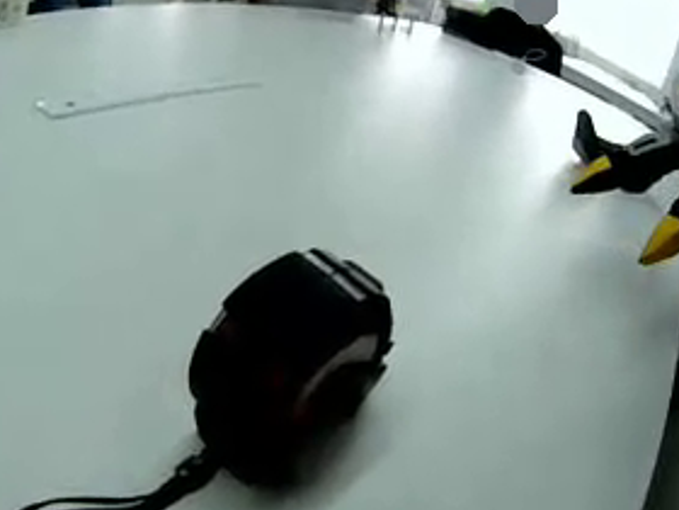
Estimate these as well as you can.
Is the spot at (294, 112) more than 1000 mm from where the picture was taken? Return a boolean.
false
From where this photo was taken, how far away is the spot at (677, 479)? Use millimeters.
roughly 297 mm
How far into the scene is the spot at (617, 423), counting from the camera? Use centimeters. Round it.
roughly 30 cm
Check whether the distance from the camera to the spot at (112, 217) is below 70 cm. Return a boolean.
true
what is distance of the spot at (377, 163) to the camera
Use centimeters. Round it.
roughly 53 cm
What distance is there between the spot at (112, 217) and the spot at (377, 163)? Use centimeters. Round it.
roughly 28 cm
